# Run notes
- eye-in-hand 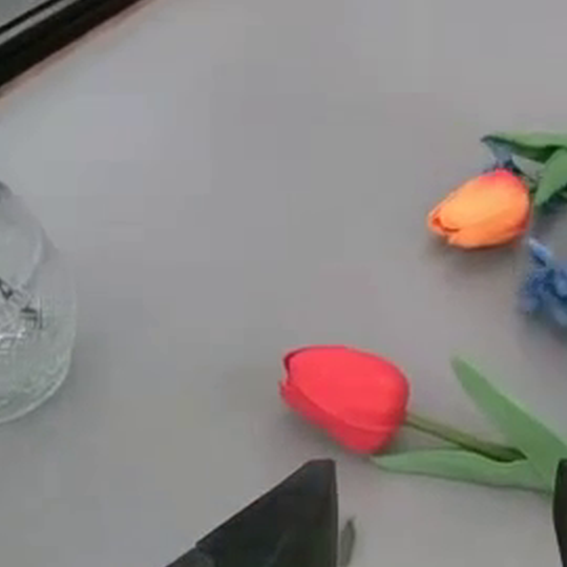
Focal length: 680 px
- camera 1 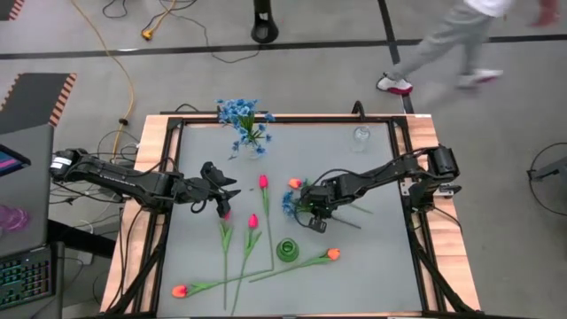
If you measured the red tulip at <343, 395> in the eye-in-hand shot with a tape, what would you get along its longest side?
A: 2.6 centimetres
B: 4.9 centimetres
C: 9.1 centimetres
B
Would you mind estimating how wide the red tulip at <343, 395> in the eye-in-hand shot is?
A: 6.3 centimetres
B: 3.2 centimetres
B
